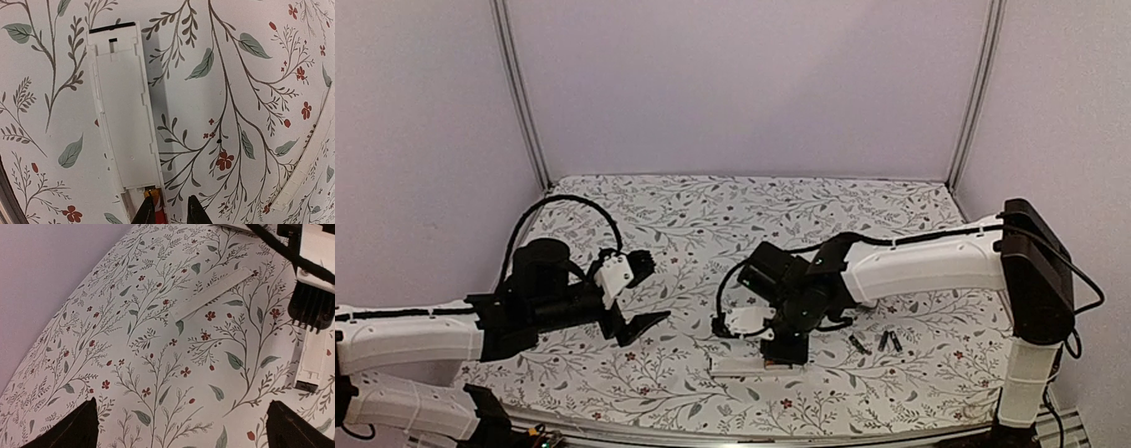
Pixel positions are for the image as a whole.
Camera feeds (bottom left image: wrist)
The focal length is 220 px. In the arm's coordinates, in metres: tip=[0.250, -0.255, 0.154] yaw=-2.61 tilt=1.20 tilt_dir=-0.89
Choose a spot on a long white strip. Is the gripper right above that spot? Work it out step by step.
Long white strip: pixel (211, 292)
Going straight down, the gripper lands at: (232, 439)
Offset right in the picture ≈ -0.005 m
Offset up in the picture ≈ 0.222 m
Picture right, in the arm's axes = (cos(yaw), sin(yaw)) = (cos(-2.61), sin(-2.61)) = (-0.862, -0.507)
Picture up, in the arm's axes = (-sin(yaw), cos(yaw)) = (0.507, -0.862)
Move = offset right * picture right + offset up * picture up = -0.005 * (-0.862, -0.507) + 0.222 * (0.507, -0.862) = (0.117, -0.189) m
New position = tip + move = (0.250, -0.255) + (0.117, -0.189) = (0.367, -0.444) m
Distance to move = sqrt(0.117^2 + (-0.189)^2) = 0.222 m
Lined up (within 0.02 m)? 0.222 >= 0.02, so no
